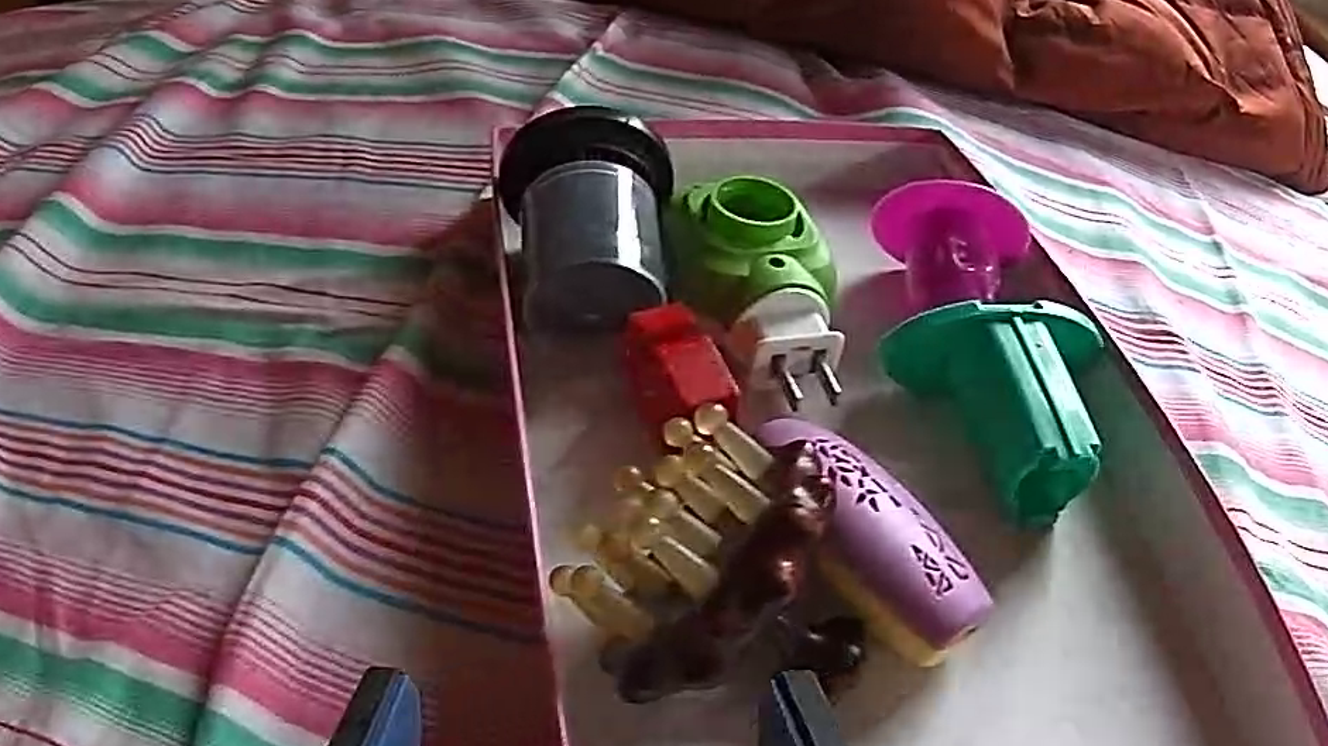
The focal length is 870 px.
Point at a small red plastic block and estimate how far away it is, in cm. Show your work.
Position in the image: (673, 363)
Opposite edges: (628, 381), (720, 354)
Size in the image = √((720 - 628)² + (381 - 354)²) = 96 px
Real size ≈ 2.6 cm
Depth = focal length · real size / size in the image = 870 · 2.6 / 96 = 23.6 cm
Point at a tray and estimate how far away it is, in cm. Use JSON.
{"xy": [1128, 725], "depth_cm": 18.6}
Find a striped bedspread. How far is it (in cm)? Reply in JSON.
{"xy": [85, 370], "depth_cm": 26.7}
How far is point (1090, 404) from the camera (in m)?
0.249
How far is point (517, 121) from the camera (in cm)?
36.0
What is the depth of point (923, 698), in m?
0.193
